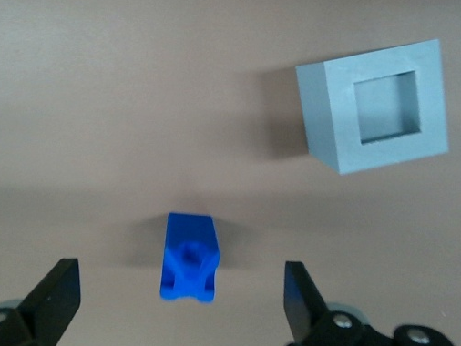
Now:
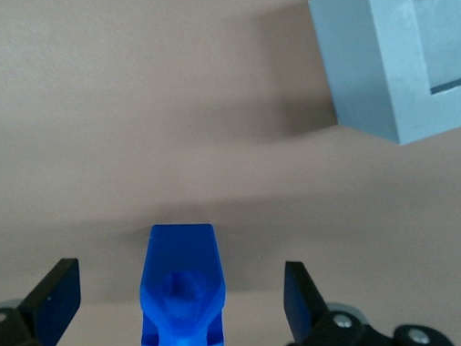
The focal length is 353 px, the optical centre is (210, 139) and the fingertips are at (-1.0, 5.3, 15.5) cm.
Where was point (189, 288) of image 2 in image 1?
[195, 256]
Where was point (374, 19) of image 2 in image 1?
[329, 95]
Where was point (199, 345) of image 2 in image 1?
[200, 289]
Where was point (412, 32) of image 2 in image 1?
[352, 105]
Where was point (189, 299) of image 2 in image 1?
[194, 261]
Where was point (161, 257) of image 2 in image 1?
[176, 232]
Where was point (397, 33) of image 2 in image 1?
[342, 105]
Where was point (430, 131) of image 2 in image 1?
[359, 167]
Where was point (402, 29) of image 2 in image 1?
[345, 103]
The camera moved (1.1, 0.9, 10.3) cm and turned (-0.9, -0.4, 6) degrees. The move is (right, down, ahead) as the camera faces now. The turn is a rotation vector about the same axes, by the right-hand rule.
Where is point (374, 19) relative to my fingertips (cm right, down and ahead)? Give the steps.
In image 1: (329, 95)
Lens distortion: small
With the camera's turn undone = (329, 95) rotated by (0.9, 0.4, -6) degrees = (326, 77)
Parallax in y = 77 - 19 = 58 px
Pixels from centre = 77 - 139 = -62 px
Depth = (focal length * move down - pixels from centre * move ahead) / parallax = (353 * 0.9 - (-62) * 10.3) / 58 = (317.7 - (-638.6)) / 58 = 956.3 / 58 = 16.5 cm
Right of the camera ≈ 7.8 cm
Down from the camera ≈ -5.7 cm
From the fingertips = (right, down, depth) - fingertips = (7.8, -5.7, 16.5) - (-1.0, 5.3, 15.5) = (8.8, -11.0, 1.0) cm
Between the fingers? no
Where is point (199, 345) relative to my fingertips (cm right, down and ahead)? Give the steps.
In image 1: (200, 289)
Lens distortion: small
With the camera's turn undone = (200, 289) rotated by (0.9, 0.4, -6) degrees = (218, 283)
Parallax in y = 283 - 345 = -62 px
Pixels from centre = 283 - 139 = 144 px
Depth = (focal length * move down - pixels from centre * move ahead) / parallax = (353 * 0.9 - 144 * 10.3) / (-62) = (317.7 - 1483.2) / (-62) = -1165.5 / (-62) = 18.8 cm
Right of the camera ≈ -0.5 cm
Down from the camera ≈ 11.2 cm
From the fingertips = (right, down, depth) - fingertips = (-0.5, 11.2, 18.8) - (-1.0, 5.3, 15.5) = (0.5, 5.9, 3.3) cm
Between the fingers? no
